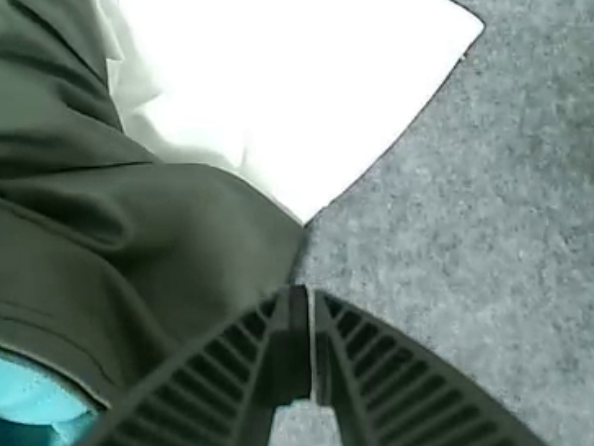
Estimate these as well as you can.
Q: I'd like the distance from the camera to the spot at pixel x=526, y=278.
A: It's roughly 10.8 in from the lens.
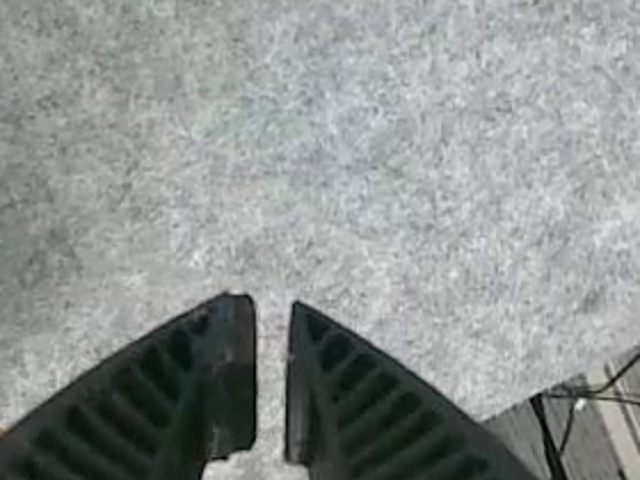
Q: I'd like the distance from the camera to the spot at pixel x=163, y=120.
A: It's roughly 9.4 in from the lens.
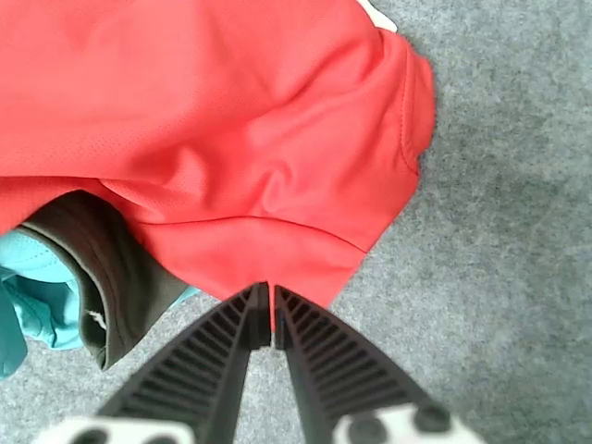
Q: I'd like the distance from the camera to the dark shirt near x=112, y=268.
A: It's roughly 6.5 in from the lens.
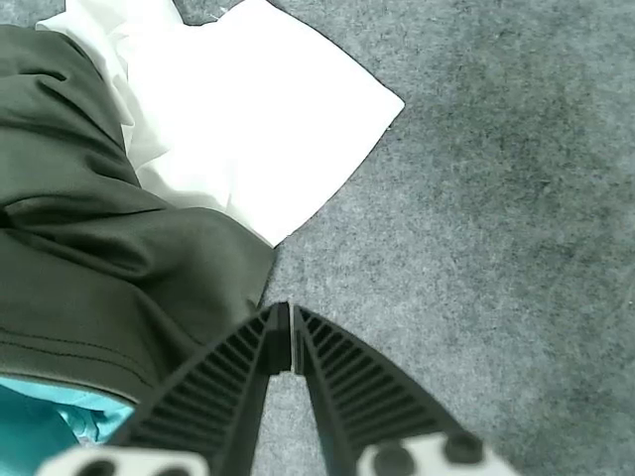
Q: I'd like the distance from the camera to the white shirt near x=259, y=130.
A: It's roughly 9.5 in from the lens.
